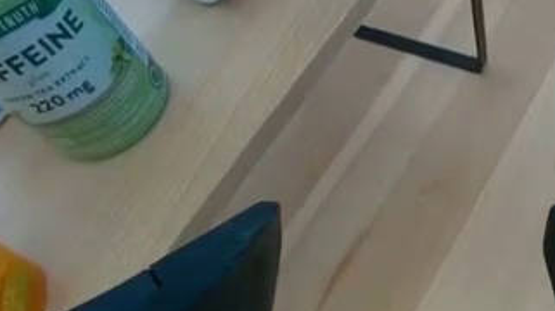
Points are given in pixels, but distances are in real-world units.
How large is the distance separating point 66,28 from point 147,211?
6.5cm

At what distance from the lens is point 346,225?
33.5 cm

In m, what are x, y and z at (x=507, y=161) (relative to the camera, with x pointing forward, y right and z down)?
(0.318, 0.137, 0.004)

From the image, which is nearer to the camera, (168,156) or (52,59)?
(52,59)

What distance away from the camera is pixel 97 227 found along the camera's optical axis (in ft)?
0.670

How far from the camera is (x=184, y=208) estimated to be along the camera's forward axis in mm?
196

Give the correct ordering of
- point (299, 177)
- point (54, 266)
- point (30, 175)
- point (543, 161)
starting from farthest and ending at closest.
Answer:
point (299, 177)
point (543, 161)
point (30, 175)
point (54, 266)

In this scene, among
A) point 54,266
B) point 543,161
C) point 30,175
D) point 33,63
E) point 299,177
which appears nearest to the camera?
point 33,63

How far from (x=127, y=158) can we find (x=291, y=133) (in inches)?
7.16

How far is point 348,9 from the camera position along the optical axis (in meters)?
0.220

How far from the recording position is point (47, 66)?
180mm

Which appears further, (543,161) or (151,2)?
(543,161)

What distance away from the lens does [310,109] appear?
0.392 m

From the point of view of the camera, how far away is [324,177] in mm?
359

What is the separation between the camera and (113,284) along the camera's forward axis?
19.0cm

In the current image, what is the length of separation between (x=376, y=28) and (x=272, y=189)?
0.148 metres

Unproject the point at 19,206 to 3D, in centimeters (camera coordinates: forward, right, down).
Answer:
(22.2, -9.3, 1.8)

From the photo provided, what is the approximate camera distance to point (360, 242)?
0.325 m

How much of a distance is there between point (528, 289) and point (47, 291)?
22.0 cm

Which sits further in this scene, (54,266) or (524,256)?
(524,256)

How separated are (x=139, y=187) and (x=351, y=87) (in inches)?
8.55

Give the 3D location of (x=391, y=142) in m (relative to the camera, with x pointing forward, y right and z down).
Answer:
(0.355, 0.074, -0.008)

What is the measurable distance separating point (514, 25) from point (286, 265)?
0.226 metres
